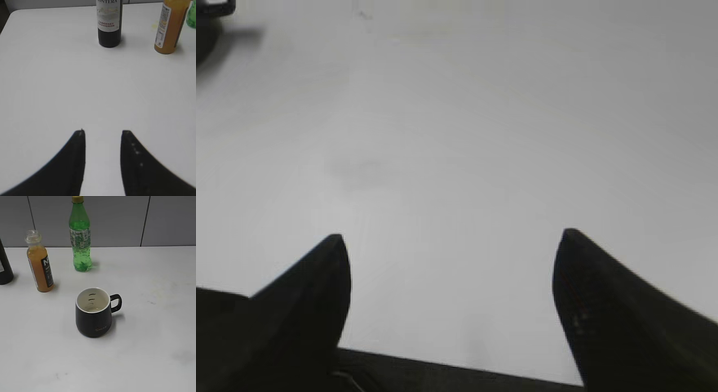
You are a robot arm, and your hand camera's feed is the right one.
What's the remaining forward stroke to the mug at column 208, row 25? Reply in plain English.
Answer: Looking down the gripper's axis, the fingertips are behind the mug at column 208, row 25 by 28 cm.
left/right distance from the fingertips to the mug at column 208, row 25
Reply in plain English.
Answer: The sideways correction needed to align the end effector with the mug at column 208, row 25 is 21 cm left.
What up/down adjustment of the end effector, in its own frame, centers it on the mug at column 208, row 25? Reply in plain English.
Answer: The end-effector-frame vertical offset from the gripper line to the mug at column 208, row 25 comes out to 5 cm up.
